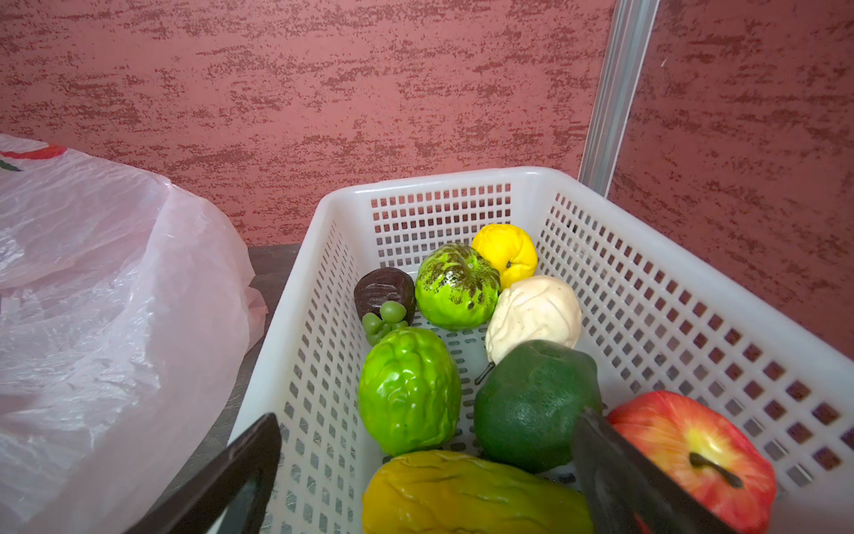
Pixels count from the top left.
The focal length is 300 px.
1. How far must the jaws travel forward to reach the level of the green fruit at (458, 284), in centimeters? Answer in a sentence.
Counting only the direction the gripper points, the green fruit at (458, 284) is ahead of the jaw tips by 14.8 centimeters.
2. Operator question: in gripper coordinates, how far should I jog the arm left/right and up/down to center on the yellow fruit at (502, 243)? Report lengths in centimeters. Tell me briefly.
Shift 8.3 centimeters right and 3.3 centimeters down.
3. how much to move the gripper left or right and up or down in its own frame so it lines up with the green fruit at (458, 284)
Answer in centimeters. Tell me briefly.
Go 3.2 centimeters right and 3.9 centimeters down.
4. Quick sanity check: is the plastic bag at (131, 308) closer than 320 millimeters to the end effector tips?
yes
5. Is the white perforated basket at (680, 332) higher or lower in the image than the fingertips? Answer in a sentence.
In the image, the white perforated basket at (680, 332) appears higher than the fingertips.
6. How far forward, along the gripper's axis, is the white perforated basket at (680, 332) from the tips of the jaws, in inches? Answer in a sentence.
For the fingertips to be even with the white perforated basket at (680, 332), the arm must advance 3.5 inches.
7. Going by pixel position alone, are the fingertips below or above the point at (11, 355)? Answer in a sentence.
The fingertips appear below the point at (11, 355) in the picture.
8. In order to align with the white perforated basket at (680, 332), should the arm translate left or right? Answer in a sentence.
Measured against the claw, the white perforated basket at (680, 332) lies right.
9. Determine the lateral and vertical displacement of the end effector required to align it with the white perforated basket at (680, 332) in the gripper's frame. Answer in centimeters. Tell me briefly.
It's 16.7 centimeters right and 3.8 centimeters down.
